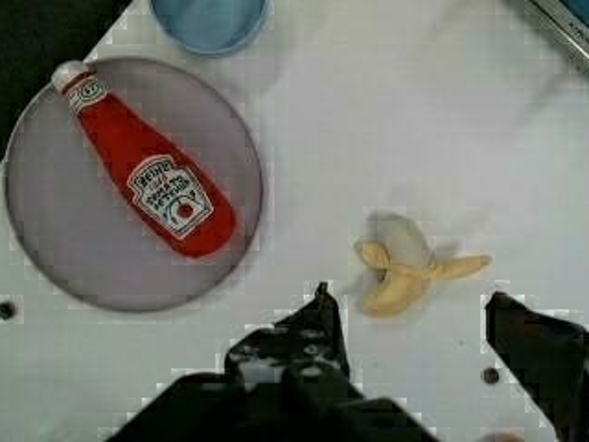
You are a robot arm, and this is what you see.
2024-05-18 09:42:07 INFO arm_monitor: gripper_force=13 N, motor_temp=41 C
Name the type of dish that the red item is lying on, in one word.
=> Plate
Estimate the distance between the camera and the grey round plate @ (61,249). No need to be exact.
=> 57 cm
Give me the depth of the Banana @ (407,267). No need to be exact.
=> 56 cm
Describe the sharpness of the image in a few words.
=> Slightly soft, with compression artefacts
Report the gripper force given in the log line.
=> 13 N
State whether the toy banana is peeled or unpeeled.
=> The toy banana is partly peeled.
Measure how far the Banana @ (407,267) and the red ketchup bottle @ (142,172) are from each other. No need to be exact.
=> 27 cm
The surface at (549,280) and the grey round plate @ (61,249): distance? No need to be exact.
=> 49 cm
